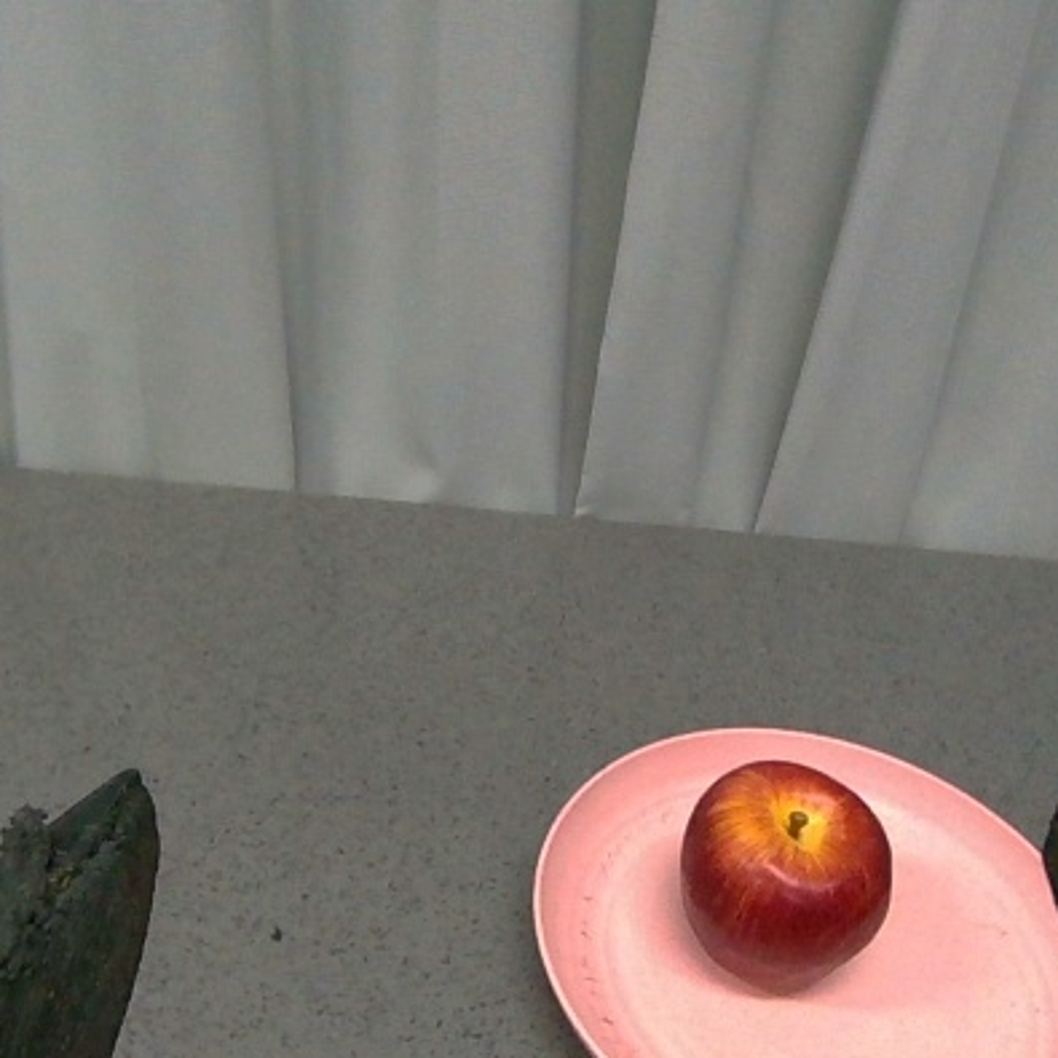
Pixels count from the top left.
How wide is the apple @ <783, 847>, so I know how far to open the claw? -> Looks like 8.0 centimeters.
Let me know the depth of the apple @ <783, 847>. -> I'd estimate 39.2 centimeters.
